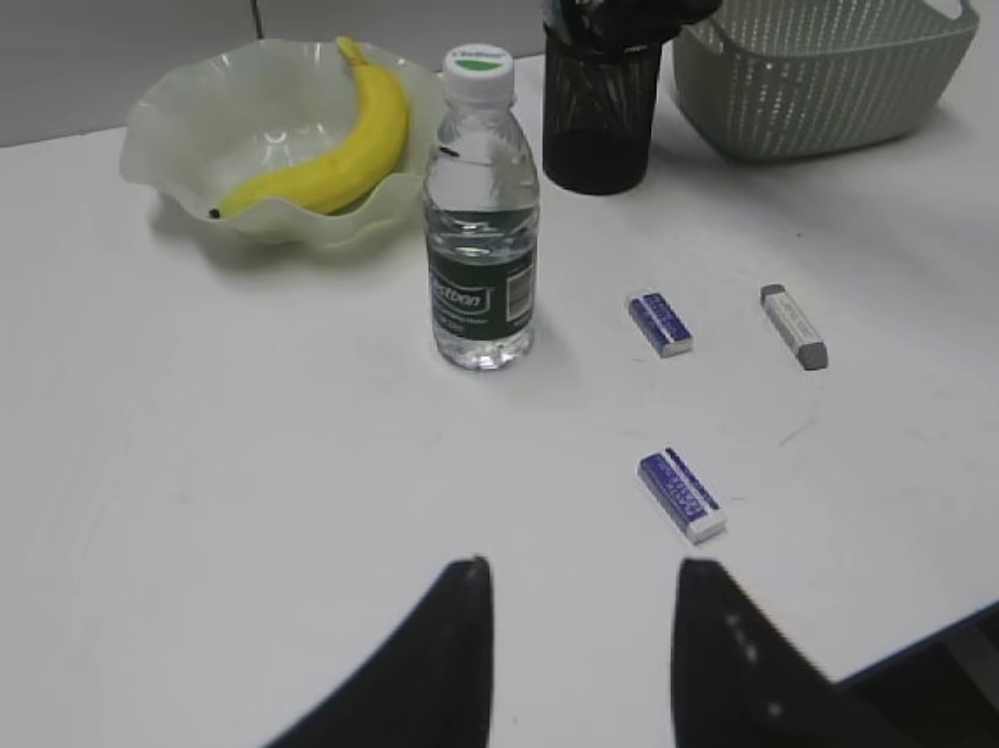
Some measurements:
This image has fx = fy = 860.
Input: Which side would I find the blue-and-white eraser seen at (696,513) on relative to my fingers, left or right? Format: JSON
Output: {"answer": "right"}
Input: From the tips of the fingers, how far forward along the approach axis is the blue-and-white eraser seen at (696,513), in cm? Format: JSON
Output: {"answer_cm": 26.7}
